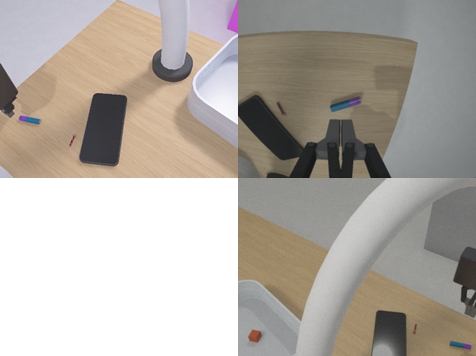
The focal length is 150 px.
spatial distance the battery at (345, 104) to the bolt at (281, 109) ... 10 centimetres
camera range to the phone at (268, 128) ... 21 centimetres
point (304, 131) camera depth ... 23 centimetres
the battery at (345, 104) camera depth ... 20 centimetres
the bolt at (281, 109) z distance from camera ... 20 centimetres
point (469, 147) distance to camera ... 181 centimetres
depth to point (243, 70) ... 17 centimetres
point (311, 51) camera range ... 17 centimetres
